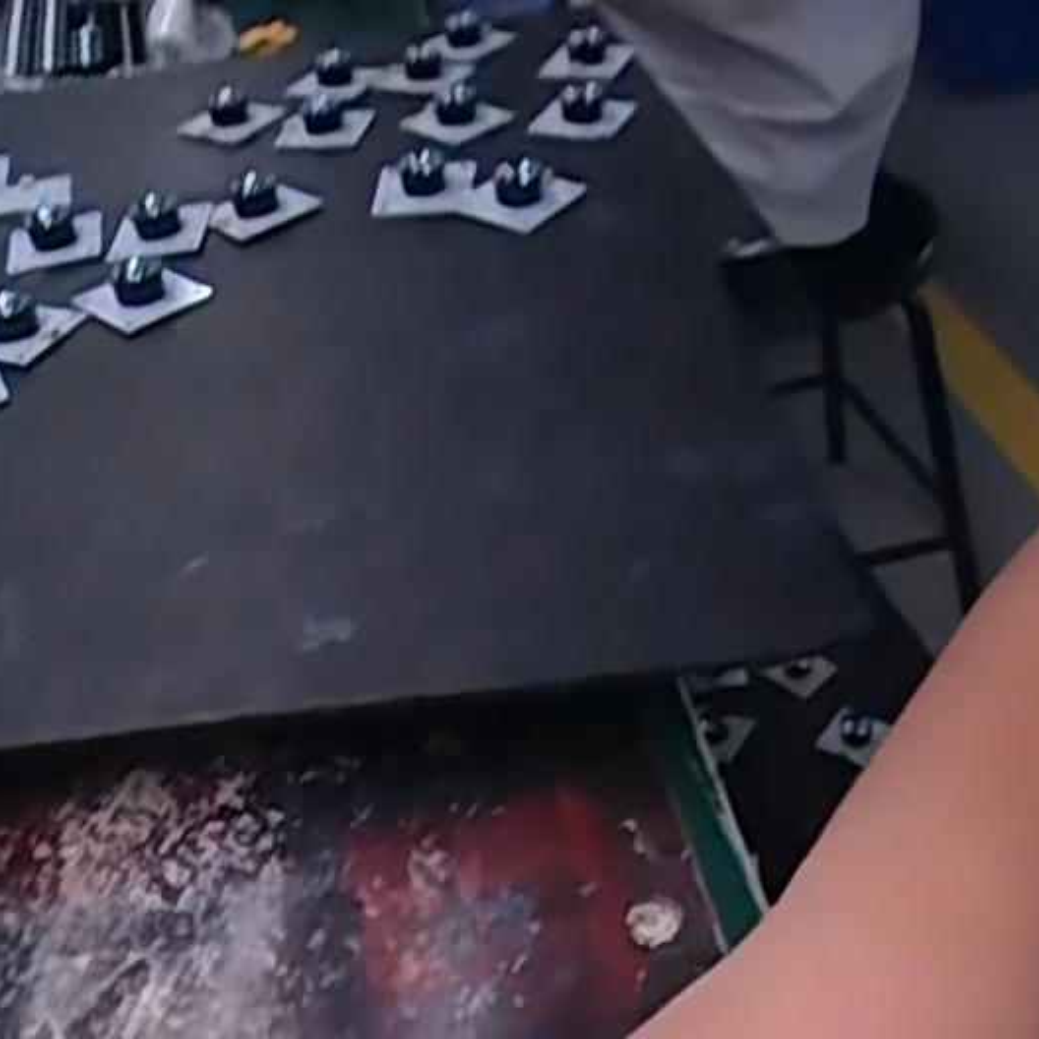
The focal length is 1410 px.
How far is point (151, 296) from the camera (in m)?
0.57
